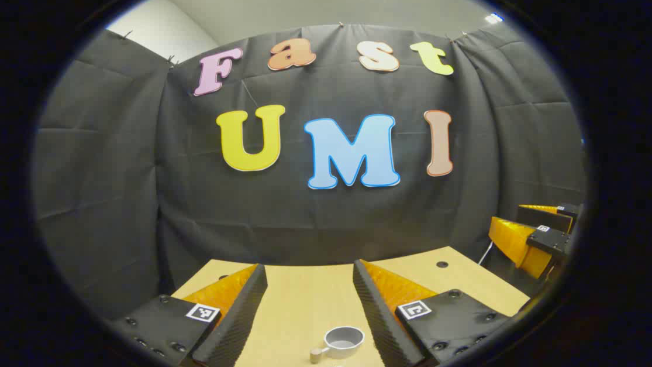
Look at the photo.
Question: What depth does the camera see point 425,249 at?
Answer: 0.787 meters.

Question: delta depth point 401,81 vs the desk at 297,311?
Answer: 0.294 meters.

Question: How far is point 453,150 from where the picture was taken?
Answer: 0.726 meters.

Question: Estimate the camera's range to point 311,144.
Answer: 0.784 meters.

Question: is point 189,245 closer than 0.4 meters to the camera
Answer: No.

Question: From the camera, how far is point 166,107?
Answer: 0.713 meters.

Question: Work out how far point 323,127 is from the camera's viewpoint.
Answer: 0.761 meters.

